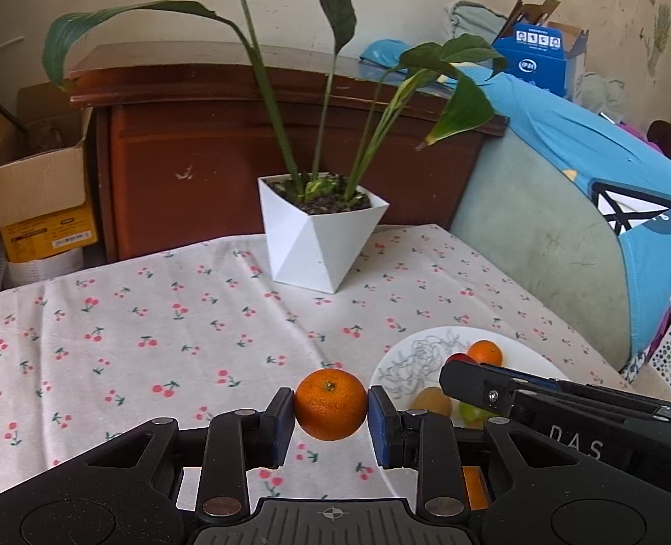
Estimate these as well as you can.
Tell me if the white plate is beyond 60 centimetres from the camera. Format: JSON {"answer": false}
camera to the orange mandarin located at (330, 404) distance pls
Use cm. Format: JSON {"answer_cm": 13.3}
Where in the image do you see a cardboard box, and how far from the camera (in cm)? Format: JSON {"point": [41, 193], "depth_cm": 32.2}
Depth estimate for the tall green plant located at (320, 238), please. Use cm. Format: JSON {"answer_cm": 29.2}
